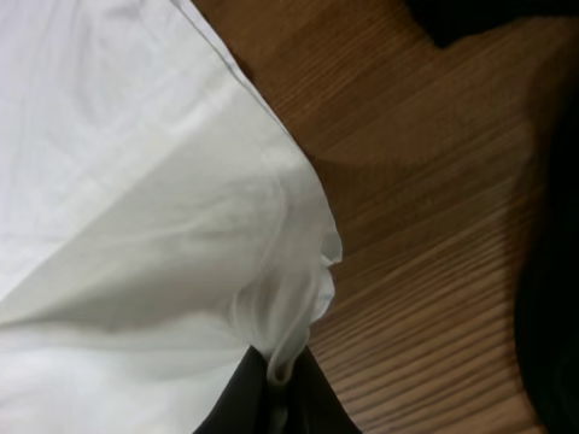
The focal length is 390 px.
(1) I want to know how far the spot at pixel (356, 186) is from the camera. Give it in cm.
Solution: Looks like 26.5 centimetres.
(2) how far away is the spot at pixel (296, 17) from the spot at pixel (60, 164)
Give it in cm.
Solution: Around 25.4 centimetres, point to point.
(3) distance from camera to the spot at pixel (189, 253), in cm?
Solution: 33.2 centimetres from the camera.
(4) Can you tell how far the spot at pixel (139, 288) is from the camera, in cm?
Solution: That's 34.7 centimetres.
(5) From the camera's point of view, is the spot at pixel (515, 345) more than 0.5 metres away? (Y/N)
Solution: N
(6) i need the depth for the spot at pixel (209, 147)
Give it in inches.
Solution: It's about 12.6 inches away.
